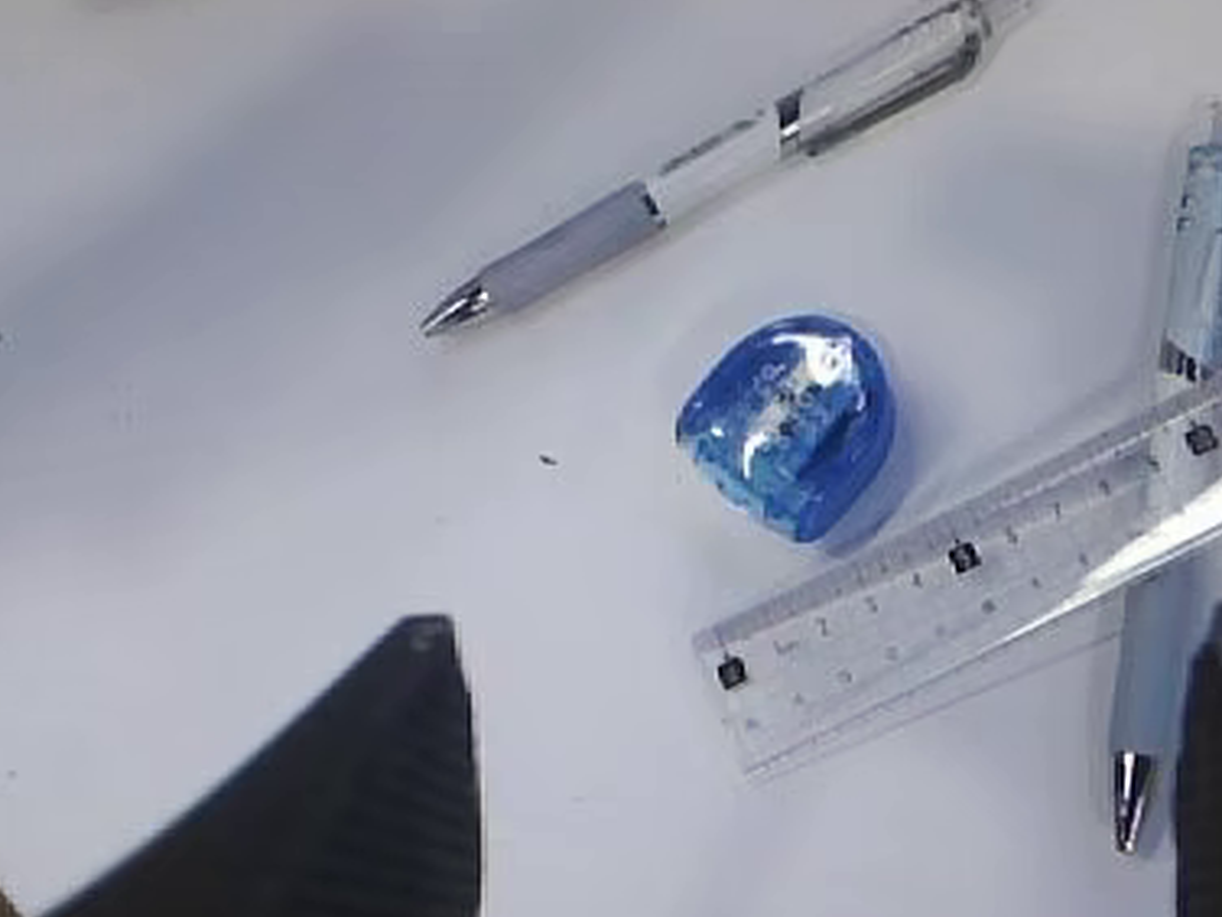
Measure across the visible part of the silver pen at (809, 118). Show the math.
Real size ≈ 15.1 cm
Opposite edges: (423, 322), (1033, 1)
Size in the image = sqrt((1033 - 423)^2 + (322 - 1)^2) = 689 px
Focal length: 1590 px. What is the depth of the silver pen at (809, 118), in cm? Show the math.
Depth = focal length * real size / size in the image = 1590 * 15.1 / 689 = 34.8 cm
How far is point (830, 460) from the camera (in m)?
0.304
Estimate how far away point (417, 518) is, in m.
0.330
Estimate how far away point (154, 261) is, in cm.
36.6
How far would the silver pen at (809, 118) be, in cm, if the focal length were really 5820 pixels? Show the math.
Depth = focal length * real size / size in the image = 5820 * 15.1 / 689 = 127.6 cm
